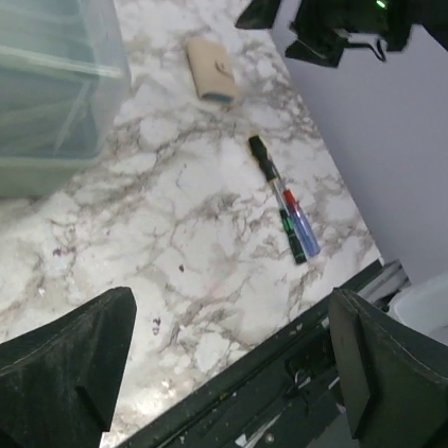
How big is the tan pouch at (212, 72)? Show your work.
True span ≈ 11.6 cm
Endpoints: (204, 38), (220, 102)
Apparent span = sqrt((220 - 204)^2 + (102 - 38)^2) = 66 px
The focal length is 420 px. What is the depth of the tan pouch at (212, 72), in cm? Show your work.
Depth = focal length * true span / apparent span = 420 * 11.6 / 66 = 73.8 cm
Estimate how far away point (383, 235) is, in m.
0.86
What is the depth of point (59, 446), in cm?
9.2
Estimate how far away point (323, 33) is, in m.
0.48
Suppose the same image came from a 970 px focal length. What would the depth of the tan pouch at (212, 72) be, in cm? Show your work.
Depth = focal length * true span / apparent span = 970 * 11.6 / 66 = 170.5 cm
